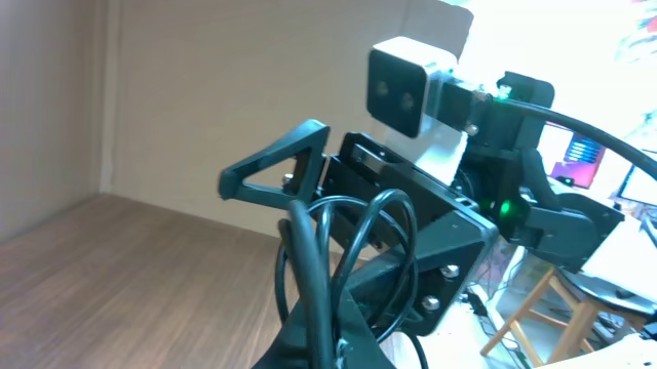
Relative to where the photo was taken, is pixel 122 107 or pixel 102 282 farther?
pixel 122 107

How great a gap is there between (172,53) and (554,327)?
97.16 inches

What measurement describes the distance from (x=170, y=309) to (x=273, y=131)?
0.443m

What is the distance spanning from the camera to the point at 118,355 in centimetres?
48.0

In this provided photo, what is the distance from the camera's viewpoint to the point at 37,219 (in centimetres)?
70.1

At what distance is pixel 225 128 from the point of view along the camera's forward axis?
2.688ft

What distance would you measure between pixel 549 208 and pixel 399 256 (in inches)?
6.19

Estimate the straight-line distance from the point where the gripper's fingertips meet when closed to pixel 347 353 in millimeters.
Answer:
37

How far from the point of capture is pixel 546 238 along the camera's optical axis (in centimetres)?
24.1

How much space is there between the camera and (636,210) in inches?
86.59

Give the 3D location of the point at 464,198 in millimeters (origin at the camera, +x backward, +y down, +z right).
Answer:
(-177, 7, 72)

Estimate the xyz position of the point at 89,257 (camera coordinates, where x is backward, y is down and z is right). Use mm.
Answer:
(-647, 143, -470)

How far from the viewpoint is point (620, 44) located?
2.055m

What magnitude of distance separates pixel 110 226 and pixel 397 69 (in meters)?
0.810

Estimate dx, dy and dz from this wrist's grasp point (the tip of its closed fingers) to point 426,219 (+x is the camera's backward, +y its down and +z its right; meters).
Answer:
(-0.082, -0.015, 0.053)

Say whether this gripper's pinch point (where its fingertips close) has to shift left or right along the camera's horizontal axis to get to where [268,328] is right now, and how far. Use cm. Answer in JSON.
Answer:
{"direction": "left", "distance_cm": 10.9}

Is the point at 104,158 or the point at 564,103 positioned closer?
the point at 104,158

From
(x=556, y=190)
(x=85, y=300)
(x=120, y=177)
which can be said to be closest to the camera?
(x=556, y=190)

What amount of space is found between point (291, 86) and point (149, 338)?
57.3 centimetres

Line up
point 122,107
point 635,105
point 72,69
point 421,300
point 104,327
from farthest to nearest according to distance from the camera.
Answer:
1. point 635,105
2. point 122,107
3. point 72,69
4. point 104,327
5. point 421,300

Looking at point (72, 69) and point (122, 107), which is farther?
point (122, 107)

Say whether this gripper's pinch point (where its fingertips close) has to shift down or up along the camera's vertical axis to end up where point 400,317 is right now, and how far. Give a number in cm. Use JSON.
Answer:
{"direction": "down", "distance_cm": 2.5}

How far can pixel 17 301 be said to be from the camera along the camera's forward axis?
51.6 centimetres

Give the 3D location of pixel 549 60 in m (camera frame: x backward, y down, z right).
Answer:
(-2.105, -0.796, 1.410)

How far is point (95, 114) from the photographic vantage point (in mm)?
791

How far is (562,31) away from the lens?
2045mm

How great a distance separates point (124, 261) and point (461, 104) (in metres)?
0.711
